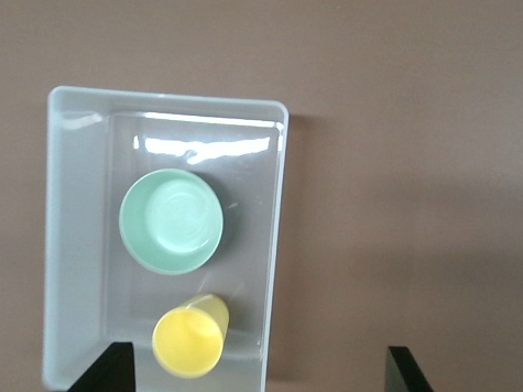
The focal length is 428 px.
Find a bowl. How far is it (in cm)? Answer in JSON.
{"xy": [170, 222], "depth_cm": 53.4}
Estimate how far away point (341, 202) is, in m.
0.515
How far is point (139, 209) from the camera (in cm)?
52.6
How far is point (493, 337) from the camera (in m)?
0.517
